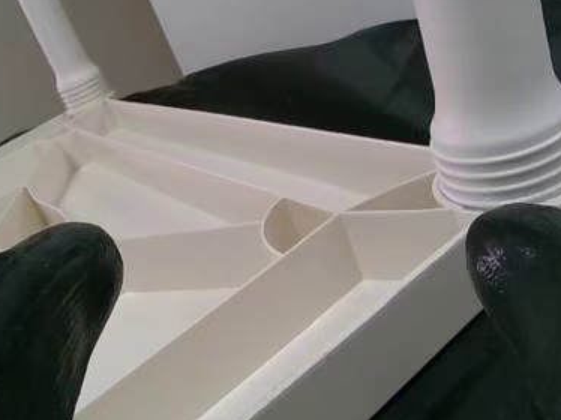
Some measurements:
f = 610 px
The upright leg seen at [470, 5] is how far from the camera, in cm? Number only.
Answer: 16.2
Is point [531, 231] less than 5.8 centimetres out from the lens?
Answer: no
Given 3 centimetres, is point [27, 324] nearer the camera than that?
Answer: no
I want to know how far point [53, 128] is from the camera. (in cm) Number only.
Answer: 44.9
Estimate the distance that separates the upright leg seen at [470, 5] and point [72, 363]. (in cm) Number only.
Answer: 13.6
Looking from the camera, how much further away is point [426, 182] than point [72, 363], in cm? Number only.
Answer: 12.3
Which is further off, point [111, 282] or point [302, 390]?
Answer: point [302, 390]
